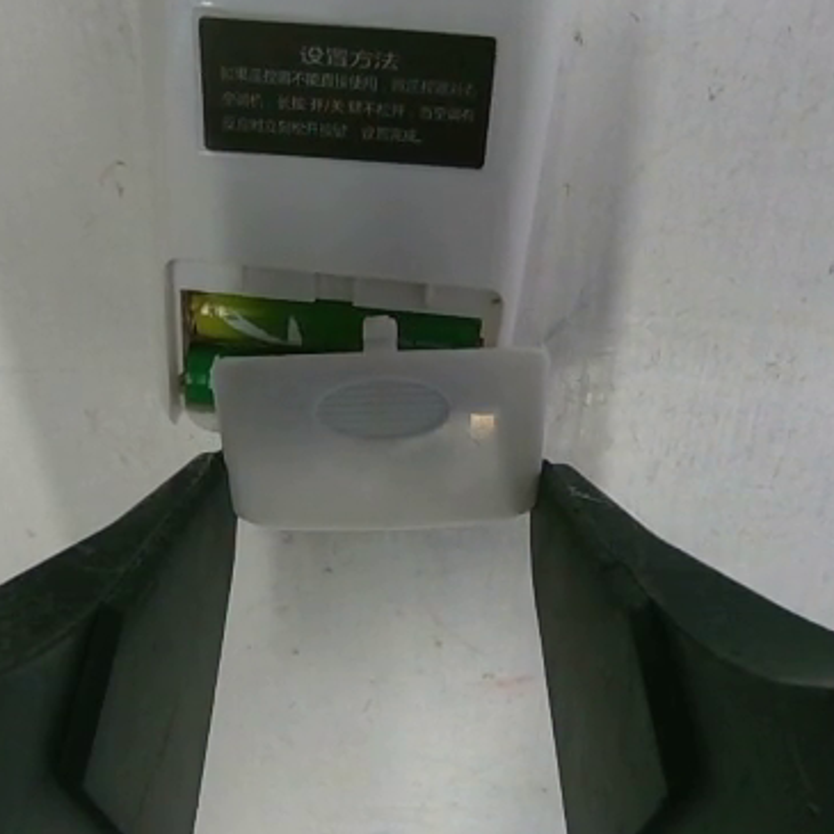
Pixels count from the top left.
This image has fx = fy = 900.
If the green battery near x=250, y=323 were nudged away from the picture's centre line, which way would it travel, right or left?

left

Should someone behind the camera, looking the same way, grab the green battery near x=250, y=323 with their left or right hand to avoid reaching across their body?

left

